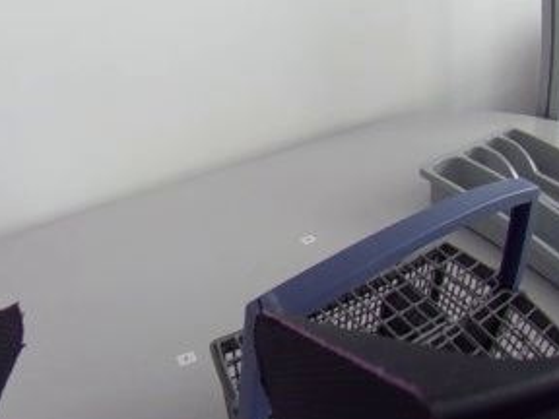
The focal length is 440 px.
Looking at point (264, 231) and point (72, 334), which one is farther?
point (264, 231)

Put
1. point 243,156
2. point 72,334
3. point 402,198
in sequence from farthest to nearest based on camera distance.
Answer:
point 243,156, point 402,198, point 72,334

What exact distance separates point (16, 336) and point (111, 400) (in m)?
0.324

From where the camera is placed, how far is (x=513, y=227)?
0.907ft

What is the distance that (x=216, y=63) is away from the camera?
705 mm

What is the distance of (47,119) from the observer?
59.9cm

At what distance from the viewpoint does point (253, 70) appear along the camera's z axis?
746mm

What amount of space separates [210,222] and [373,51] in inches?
20.18

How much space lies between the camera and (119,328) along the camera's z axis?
451 millimetres

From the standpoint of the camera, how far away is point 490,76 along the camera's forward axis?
1.108 m

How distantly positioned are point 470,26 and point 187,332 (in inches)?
39.65

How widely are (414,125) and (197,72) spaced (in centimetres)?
47.2

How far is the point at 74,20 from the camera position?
0.557 meters

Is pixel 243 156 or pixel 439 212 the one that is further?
pixel 243 156

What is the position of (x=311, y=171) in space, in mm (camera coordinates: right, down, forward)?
(56, -64, 749)

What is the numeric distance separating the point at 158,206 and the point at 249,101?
0.251 metres

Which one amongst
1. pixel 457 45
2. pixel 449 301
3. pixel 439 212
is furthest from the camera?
pixel 457 45

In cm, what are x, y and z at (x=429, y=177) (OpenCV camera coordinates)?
(21.2, -4.3, 59.0)

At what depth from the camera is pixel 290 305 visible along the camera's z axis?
0.182 metres

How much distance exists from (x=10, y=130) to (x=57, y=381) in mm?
404

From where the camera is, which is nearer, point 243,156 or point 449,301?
point 449,301

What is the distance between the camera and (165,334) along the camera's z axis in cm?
44.4

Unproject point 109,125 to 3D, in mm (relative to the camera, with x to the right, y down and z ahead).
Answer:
(-267, -137, 656)
